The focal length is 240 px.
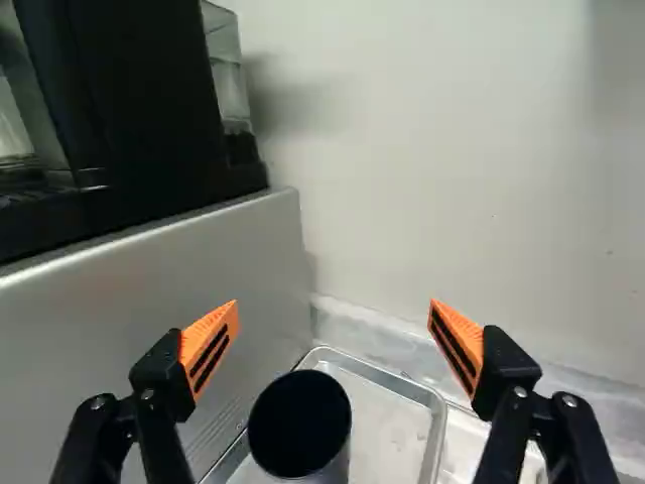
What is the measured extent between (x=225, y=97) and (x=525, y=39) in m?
0.323

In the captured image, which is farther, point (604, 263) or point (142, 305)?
point (604, 263)

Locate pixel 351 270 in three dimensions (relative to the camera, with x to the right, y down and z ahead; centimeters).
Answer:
(3.5, 3.4, 43.2)

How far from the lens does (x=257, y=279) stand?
0.978 ft

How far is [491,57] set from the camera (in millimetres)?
243

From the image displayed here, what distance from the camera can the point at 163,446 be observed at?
8.5cm

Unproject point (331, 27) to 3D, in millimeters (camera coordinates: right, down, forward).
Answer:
(0, -288, 304)

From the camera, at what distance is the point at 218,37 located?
26.5 centimetres

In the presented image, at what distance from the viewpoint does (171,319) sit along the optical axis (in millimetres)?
214

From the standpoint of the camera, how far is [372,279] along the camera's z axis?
418 millimetres

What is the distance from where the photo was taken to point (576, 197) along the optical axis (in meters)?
0.249

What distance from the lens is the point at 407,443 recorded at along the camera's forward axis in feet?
1.066

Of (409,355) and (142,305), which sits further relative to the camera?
(409,355)

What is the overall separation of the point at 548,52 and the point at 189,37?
0.341 m

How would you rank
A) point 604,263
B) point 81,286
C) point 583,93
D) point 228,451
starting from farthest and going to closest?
1. point 228,451
2. point 604,263
3. point 583,93
4. point 81,286

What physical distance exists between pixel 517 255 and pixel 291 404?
31.7 centimetres

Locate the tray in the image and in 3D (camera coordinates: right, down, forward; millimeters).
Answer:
(389, 425), at (85, 254, 352)

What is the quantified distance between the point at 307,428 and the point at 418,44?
0.446 metres
